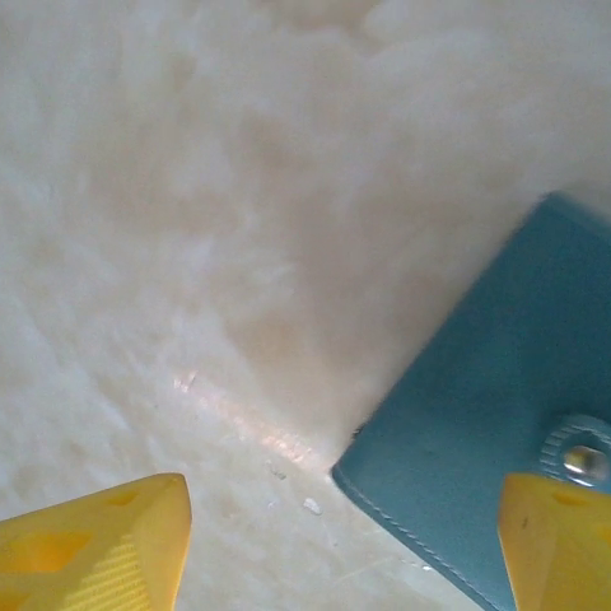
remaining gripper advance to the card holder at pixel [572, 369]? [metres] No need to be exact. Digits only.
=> 0.04
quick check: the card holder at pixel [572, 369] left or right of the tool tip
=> right
